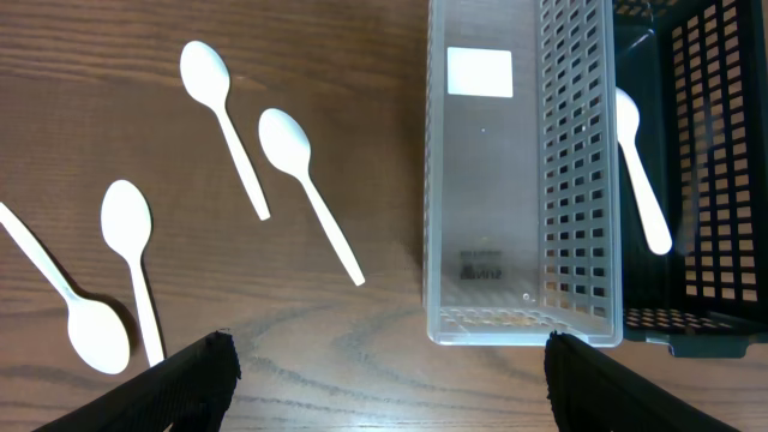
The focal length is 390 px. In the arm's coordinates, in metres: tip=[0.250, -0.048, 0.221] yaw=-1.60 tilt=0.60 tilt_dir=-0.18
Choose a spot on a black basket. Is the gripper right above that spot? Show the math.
Black basket: pixel (691, 72)
Spot straight below the gripper: (356, 293)
Offset right in the image ≈ 0.286 m
Offset up in the image ≈ 0.192 m
Image right, in the arm's axes = (cos(yaw), sin(yaw)) = (cos(-1.60), sin(-1.60)) = (-0.029, -1.000)
Image up, in the arm's axes = (-sin(yaw), cos(yaw)) = (1.000, -0.029)
Move = offset right · image right + offset up · image up = 0.286 · (-0.029, -1.000) + 0.192 · (1.000, -0.029) = (0.184, -0.292) m
Goal = tip + move = (0.250, -0.048) + (0.184, -0.292) = (0.434, -0.340) m
Distance to move = √(0.184² + (-0.292)²) = 0.345 m
Lined up (within 0.02 m)? 0.345 ≥ 0.02, so no
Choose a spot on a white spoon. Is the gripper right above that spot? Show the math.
White spoon: pixel (281, 133)
Spot straight below the gripper: (356, 293)
Offset right in the image ≈ -0.067 m
Offset up in the image ≈ 0.132 m
Image right, in the arm's axes = (cos(yaw), sin(yaw)) = (cos(-1.60), sin(-1.60)) = (-0.029, -1.000)
Image up, in the arm's axes = (-sin(yaw), cos(yaw)) = (1.000, -0.029)
Move = offset right · image right + offset up · image up = -0.067 · (-0.029, -1.000) + 0.132 · (1.000, -0.029) = (0.134, 0.063) m
Goal = tip + move = (0.250, -0.048) + (0.134, 0.063) = (0.384, 0.015) m
Distance to move = √(0.134² + 0.063²) = 0.148 m
Lined up (within 0.02 m)? 0.148 ≥ 0.02, so no
